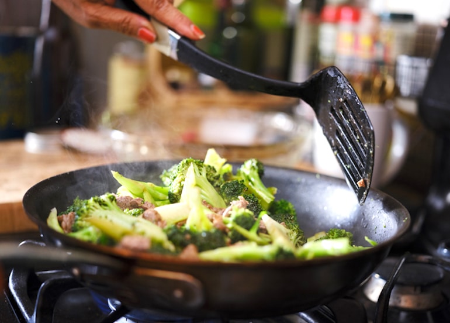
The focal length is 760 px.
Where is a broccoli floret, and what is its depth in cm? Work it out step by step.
Pixel: (121, 222)
Edges: (85, 206), (172, 245)
Apparent size = sqrt((172 - 85)^2 + (245 - 206)^2) = 95 px
Physical size: about 6.6 cm
Distance from the camera = focal length * physical size / apparent size = 760 * 6.6 / 95 = 52.8 cm
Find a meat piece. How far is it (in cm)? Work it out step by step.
Pixel: (135, 243)
Edges: (119, 242), (151, 243)
Apparent size = sqrt((151 - 119)^2 + (243 - 242)^2) = 32 px
Physical size: about 2.0 cm
Distance from the camera = focal length * physical size / apparent size = 760 * 2.0 / 32 = 47.5 cm
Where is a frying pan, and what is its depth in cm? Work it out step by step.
Pixel: (219, 277)
Edges: (0, 251), (388, 251)
Apparent size = 388 - 0 = 388 px
Physical size: about 24.6 cm
Distance from the camera = focal length * physical size / apparent size = 760 * 24.6 / 388 = 48.2 cm
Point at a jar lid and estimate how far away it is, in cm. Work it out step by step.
Pixel: (396, 17)
Edges: (378, 16), (414, 17)
Apparent size = sqrt((414 - 378)^2 + (17 - 16)^2) = 36 px
Physical size: about 4.8 cm
Distance from the camera = focal length * physical size / apparent size = 760 * 4.8 / 36 = 101.3 cm
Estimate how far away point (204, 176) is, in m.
0.623
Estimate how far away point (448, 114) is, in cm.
79.2
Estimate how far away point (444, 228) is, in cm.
84.4
